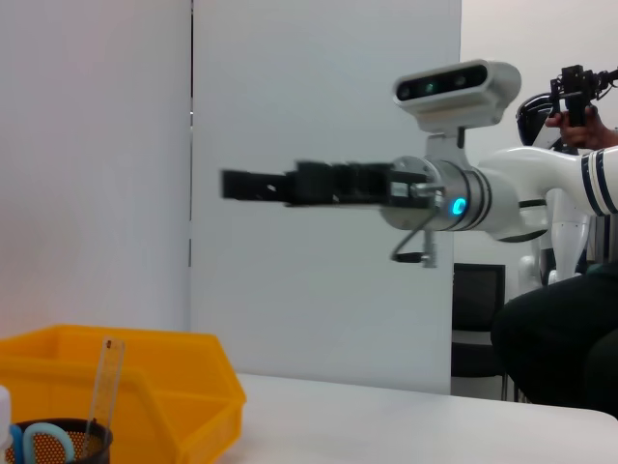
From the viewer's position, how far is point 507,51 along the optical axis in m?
2.479

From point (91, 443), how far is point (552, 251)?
5.982ft

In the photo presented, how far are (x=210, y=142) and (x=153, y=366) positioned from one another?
16.42 inches

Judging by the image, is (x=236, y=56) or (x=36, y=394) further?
(x=236, y=56)

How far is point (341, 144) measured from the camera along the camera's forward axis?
85.2 centimetres

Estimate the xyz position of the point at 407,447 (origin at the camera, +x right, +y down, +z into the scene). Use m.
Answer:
(0.110, 0.223, 0.620)

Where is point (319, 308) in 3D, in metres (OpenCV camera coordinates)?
(0.025, 0.110, 0.866)

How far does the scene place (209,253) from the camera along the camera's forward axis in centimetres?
91.1

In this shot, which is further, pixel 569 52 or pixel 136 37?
pixel 569 52

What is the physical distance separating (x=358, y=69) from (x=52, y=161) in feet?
1.439

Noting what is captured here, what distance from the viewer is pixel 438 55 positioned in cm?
81.4

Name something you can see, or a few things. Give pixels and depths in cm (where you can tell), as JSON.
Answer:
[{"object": "yellow plastic bin", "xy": [144, 401], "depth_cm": 45.6}, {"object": "clear ruler", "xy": [105, 383]}]

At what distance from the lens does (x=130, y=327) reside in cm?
77.4

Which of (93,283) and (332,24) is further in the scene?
(332,24)

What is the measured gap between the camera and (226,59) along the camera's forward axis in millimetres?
898

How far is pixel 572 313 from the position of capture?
1.163m

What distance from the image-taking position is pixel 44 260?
2.013 feet

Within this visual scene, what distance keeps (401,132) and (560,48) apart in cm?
193.2
